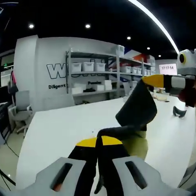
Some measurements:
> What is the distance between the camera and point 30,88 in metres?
1.76 meters or so.
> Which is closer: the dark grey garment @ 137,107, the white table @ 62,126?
The dark grey garment is closest.
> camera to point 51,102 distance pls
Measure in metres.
It's about 1.01 meters away.
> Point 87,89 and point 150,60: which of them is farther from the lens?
point 150,60
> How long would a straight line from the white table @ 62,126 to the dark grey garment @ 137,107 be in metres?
Looks like 0.58 meters.
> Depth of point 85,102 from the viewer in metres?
Its depth is about 2.65 meters.
